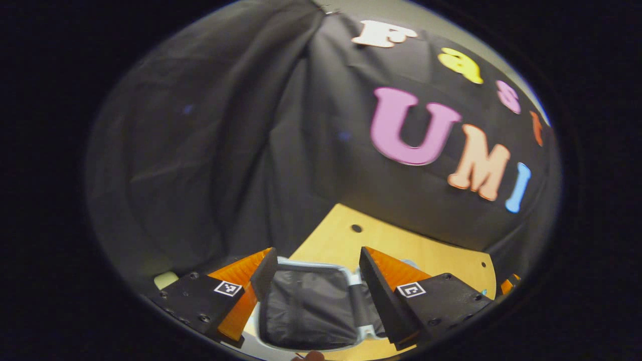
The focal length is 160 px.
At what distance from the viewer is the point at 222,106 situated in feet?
1.389

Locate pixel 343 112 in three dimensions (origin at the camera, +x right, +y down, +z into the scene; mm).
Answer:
(92, -325, 580)

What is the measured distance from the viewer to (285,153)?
2.443 feet

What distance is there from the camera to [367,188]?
67.5cm

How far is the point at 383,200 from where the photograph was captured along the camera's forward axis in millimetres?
663

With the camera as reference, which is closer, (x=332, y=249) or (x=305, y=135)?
(x=332, y=249)

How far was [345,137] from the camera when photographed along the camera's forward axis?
624 mm

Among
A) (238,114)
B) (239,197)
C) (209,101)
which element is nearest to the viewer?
(209,101)

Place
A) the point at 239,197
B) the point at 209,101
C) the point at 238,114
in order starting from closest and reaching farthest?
the point at 209,101
the point at 238,114
the point at 239,197

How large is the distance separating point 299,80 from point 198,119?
48.0 cm

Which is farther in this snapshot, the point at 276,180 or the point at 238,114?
the point at 276,180

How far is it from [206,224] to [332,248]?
1.832ft

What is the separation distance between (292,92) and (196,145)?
490 mm

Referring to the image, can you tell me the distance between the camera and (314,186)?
79.4cm

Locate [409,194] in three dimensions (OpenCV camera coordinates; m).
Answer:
(0.375, 0.054, 0.603)

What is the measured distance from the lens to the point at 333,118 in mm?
613

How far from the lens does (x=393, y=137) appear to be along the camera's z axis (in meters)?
0.536

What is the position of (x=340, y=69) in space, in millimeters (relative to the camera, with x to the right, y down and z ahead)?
(83, -530, 500)

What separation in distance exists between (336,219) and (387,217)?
0.245 m

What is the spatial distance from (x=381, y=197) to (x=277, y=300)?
0.591 meters

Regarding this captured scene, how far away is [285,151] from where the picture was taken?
0.741m

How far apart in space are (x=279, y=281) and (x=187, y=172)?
48.3cm

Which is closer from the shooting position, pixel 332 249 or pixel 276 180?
pixel 332 249
